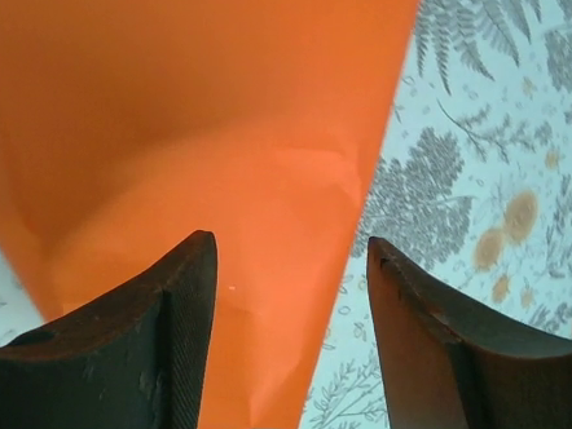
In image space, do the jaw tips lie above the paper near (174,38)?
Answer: No.
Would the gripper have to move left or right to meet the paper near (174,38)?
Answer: My answer: left.
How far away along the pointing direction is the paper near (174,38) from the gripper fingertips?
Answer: About 8.9 centimeters along the axis.
